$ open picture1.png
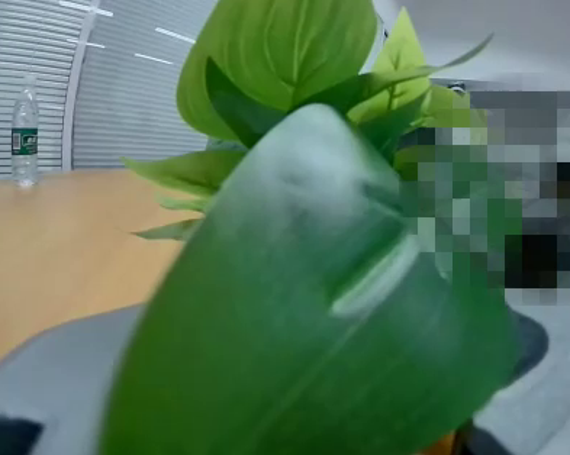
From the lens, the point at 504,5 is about 87 cm away.
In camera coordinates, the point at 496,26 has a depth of 116 cm.
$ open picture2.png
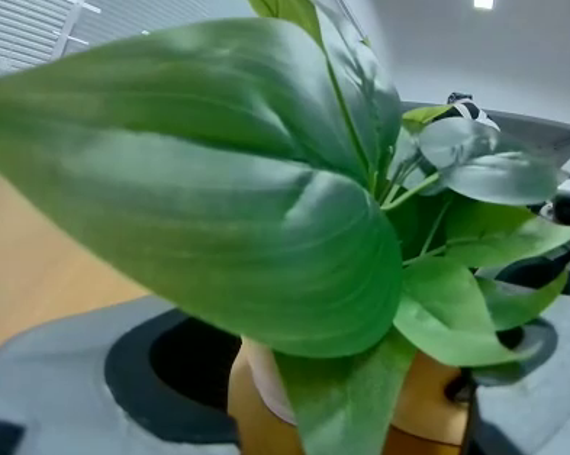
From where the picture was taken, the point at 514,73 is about 138 cm away.
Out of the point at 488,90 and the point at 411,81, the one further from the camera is the point at 411,81.
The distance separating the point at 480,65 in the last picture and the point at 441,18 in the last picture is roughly 90 cm.
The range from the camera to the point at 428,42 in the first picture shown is 190 cm.
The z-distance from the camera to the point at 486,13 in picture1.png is 114 cm.
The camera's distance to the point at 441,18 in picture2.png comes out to 149 cm.
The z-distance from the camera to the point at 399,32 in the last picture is 210 cm.
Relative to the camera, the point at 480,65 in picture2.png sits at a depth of 165 cm.
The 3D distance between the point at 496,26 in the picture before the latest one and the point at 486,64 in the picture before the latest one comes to 61 cm.
